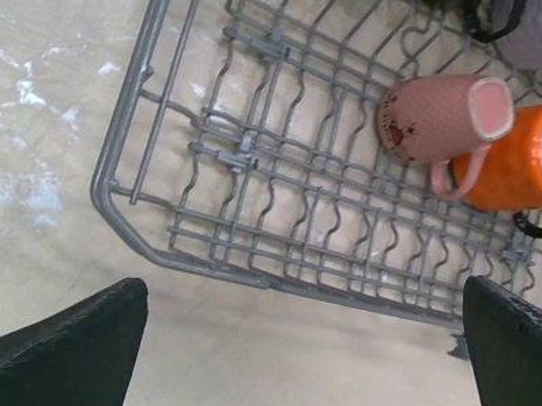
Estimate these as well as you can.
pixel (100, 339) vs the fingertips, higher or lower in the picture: lower
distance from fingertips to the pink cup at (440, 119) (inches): 10.0
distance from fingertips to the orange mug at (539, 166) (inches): 11.8
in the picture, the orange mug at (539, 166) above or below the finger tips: above
